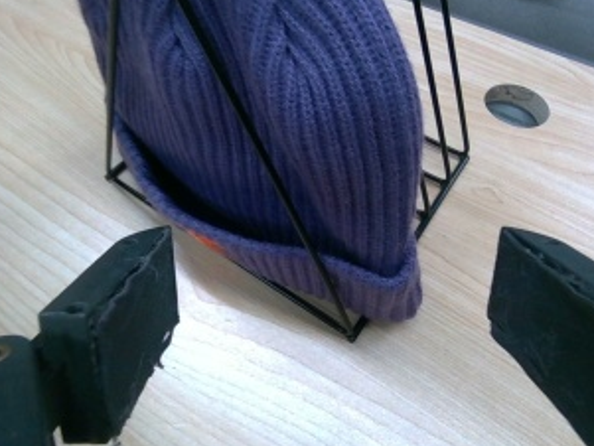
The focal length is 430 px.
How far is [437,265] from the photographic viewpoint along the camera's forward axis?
0.840 feet

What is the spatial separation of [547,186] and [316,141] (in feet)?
0.718

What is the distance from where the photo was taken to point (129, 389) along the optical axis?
73 mm

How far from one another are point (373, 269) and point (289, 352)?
0.240 ft

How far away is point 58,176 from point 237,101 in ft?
0.668

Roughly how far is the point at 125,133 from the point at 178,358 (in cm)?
12.5

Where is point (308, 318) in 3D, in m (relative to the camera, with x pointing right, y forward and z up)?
(0.007, 0.236, -0.053)

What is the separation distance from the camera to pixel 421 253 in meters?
0.260

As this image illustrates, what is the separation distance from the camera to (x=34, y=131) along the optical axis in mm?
310

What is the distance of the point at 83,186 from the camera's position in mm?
284

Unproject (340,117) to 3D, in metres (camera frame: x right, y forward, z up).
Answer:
(0.014, 0.140, 0.034)

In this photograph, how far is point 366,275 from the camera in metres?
0.186

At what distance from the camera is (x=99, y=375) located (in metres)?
0.065

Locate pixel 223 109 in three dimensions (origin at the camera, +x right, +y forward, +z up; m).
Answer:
(-0.029, 0.172, 0.046)

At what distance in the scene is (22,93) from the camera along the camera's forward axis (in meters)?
0.331

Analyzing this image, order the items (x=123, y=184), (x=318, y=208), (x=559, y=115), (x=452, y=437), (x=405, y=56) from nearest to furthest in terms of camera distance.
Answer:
(x=405, y=56) < (x=318, y=208) < (x=452, y=437) < (x=123, y=184) < (x=559, y=115)

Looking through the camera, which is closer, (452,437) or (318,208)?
(318,208)

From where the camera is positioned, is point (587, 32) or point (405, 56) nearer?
point (405, 56)

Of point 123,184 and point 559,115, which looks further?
point 559,115

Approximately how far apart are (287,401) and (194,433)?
4.6 cm

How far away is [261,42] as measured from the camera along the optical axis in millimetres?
136

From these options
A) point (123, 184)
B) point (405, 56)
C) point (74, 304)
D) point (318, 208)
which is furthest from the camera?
point (123, 184)

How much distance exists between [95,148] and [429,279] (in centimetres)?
24.1
